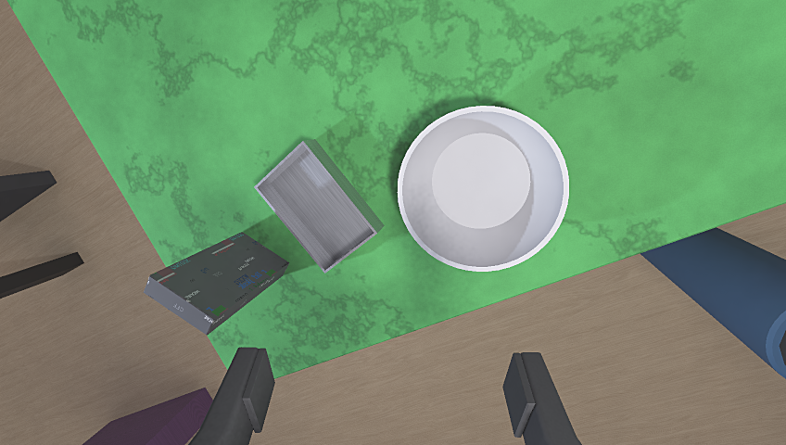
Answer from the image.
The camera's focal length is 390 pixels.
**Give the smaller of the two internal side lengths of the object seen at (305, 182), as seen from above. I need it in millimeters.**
68

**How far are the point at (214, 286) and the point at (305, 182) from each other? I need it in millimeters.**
134

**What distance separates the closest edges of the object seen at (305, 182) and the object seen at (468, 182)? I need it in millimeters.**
43

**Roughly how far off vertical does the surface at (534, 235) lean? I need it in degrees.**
14

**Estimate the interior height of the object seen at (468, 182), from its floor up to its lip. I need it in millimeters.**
57

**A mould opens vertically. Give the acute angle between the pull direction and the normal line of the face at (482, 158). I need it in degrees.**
0

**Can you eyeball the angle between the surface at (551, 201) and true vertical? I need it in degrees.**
16

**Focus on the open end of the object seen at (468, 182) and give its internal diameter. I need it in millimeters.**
128

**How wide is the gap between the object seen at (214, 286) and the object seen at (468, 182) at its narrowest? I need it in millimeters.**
158

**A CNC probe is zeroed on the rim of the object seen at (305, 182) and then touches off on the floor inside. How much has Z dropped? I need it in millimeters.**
27

